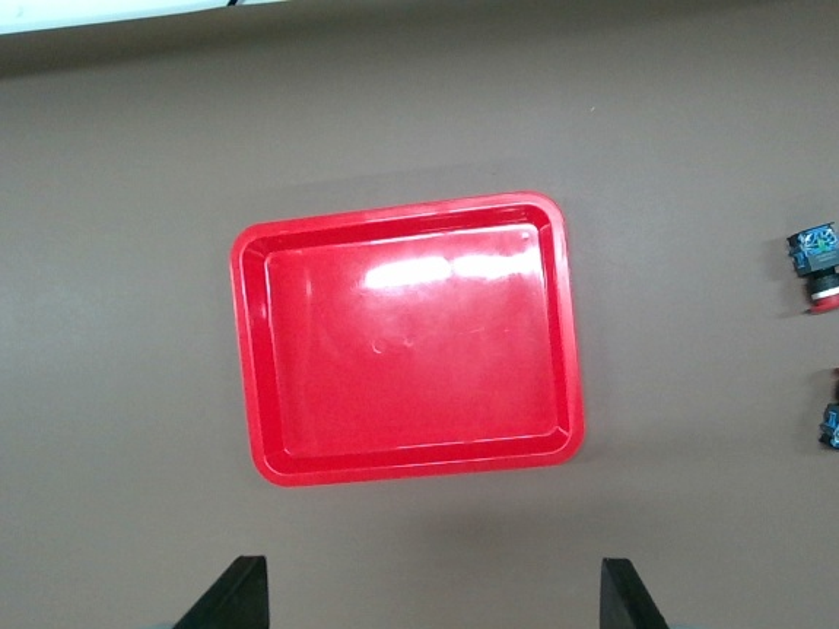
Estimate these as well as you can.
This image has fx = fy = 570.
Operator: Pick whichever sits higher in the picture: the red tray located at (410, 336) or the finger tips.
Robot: the red tray located at (410, 336)
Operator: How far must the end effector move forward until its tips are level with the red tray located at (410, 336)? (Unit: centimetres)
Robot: 41.9 centimetres
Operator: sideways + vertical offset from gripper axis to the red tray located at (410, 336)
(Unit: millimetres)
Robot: left: 52 millimetres; up: 46 millimetres
